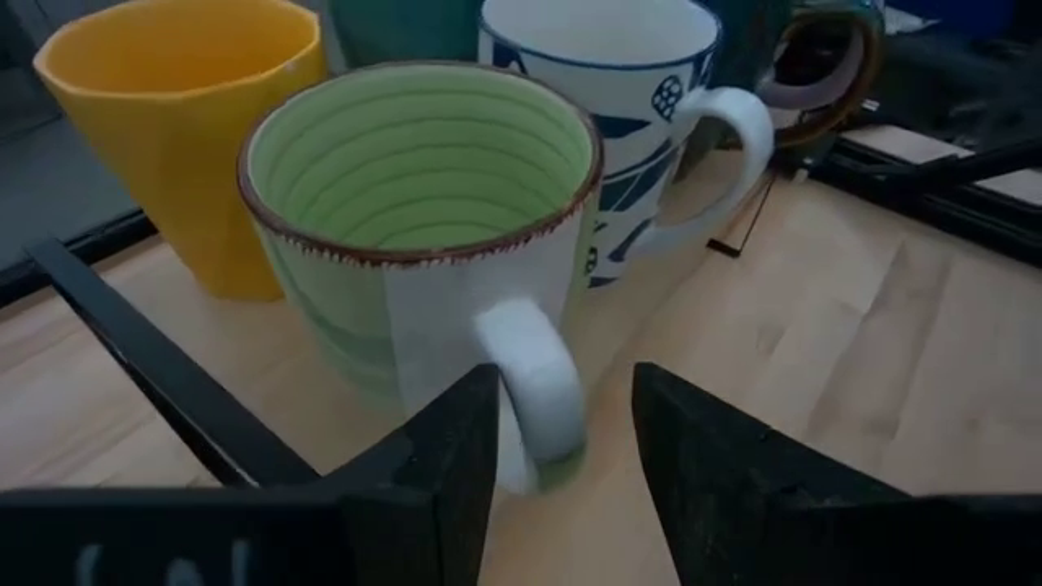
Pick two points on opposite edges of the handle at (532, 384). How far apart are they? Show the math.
Actual size ≈ 3.7 cm
Edges: (519, 298), (545, 463)
Size in pixels = √((545 - 519)² + (463 - 298)²) = 167 px
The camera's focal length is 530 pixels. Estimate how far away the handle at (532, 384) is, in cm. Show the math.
Depth = focal length · actual size / size in pixels = 530 · 3.7 / 167 = 11.7 cm
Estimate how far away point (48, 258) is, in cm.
19.4
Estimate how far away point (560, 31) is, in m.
0.18
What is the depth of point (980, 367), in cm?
41.4
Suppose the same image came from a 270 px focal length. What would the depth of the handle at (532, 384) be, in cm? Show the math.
Depth = focal length · actual size / size in pixels = 270 · 3.7 / 167 = 6.0 cm
